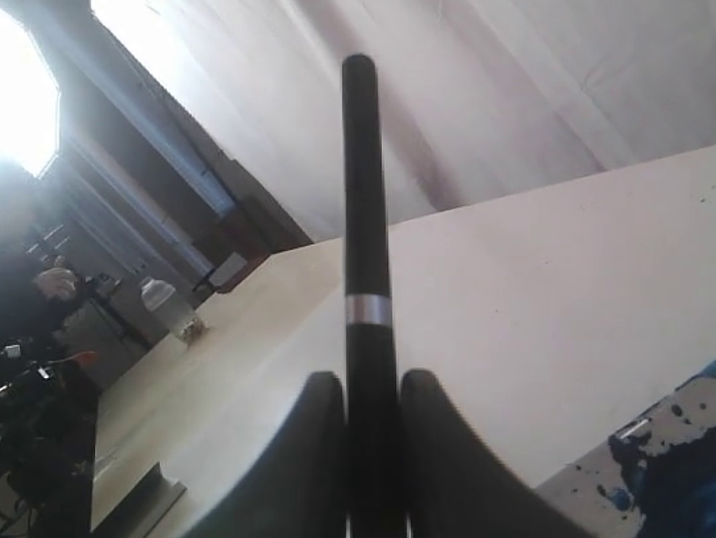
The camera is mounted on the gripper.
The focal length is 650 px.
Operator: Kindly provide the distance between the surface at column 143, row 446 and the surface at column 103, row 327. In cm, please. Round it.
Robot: approx 197 cm
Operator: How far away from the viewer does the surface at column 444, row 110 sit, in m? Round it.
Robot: Somewhere near 1.01 m.
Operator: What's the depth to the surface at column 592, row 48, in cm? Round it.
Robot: 70 cm or so.
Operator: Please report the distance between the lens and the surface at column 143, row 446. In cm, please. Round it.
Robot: 122 cm or so.
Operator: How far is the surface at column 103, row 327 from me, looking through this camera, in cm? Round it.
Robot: Looks like 304 cm.
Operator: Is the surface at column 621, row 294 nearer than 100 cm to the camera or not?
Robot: Yes.
